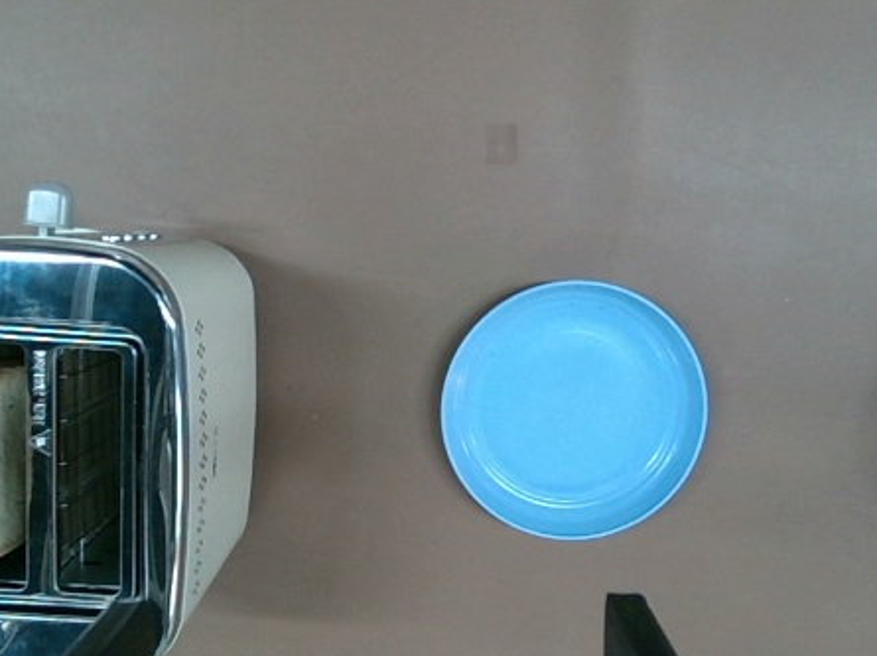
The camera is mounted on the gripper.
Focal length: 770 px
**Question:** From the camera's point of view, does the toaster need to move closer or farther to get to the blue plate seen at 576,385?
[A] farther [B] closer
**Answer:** [A]

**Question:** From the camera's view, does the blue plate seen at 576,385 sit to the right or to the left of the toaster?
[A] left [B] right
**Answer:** [B]

